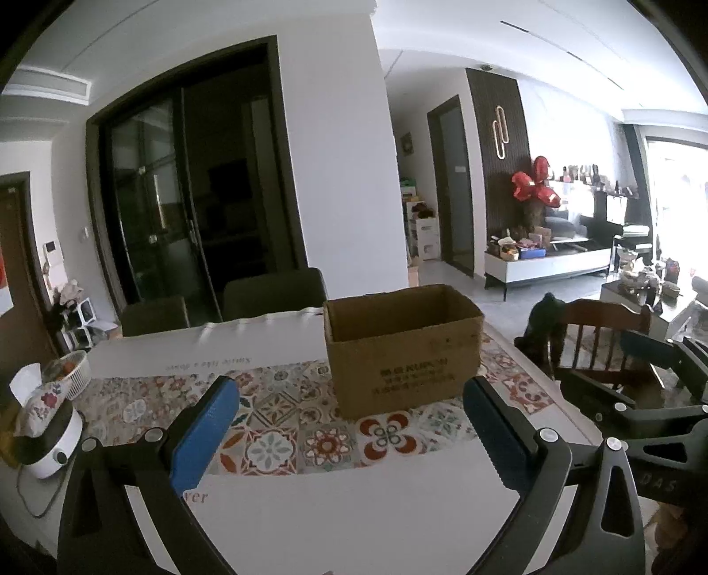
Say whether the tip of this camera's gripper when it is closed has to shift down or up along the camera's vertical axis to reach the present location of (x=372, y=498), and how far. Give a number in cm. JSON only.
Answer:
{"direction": "down", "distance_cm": 21.2}

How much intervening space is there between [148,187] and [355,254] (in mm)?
1498

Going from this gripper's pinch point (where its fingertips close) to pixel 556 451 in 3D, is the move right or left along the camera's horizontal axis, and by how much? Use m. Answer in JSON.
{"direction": "right", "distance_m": 0.063}

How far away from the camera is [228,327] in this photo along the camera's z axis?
0.806 metres

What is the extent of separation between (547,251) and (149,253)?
3.465 meters

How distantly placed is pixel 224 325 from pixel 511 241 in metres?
2.400

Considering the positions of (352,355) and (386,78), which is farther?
(386,78)

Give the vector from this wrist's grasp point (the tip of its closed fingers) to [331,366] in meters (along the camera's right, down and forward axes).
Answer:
(-0.027, 0.055, 0.236)

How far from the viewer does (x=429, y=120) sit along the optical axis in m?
2.901

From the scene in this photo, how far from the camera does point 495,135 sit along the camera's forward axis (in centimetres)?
197.3

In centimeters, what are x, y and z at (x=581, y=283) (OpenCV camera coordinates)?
(271.4, -20.2, 235.6)

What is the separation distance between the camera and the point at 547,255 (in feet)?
7.043

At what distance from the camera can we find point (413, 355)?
1.207 feet

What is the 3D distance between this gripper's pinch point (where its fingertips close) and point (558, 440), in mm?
98

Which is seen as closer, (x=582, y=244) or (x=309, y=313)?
(x=309, y=313)

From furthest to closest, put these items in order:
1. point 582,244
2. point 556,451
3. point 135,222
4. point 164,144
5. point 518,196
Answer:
point 582,244
point 518,196
point 135,222
point 164,144
point 556,451

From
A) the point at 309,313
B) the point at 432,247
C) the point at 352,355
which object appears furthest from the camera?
the point at 432,247

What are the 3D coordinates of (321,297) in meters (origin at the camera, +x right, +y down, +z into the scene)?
(-0.097, -0.011, 0.892)

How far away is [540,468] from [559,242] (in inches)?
131.09

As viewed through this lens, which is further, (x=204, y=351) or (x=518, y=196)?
(x=518, y=196)

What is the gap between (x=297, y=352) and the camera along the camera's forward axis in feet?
2.053

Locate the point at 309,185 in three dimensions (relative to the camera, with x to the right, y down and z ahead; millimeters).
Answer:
(-228, -640, 1407)

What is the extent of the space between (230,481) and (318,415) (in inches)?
7.37

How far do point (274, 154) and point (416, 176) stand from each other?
3.120 m

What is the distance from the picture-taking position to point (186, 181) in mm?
1380

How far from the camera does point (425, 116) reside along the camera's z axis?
2.998 meters

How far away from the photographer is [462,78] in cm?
186.9
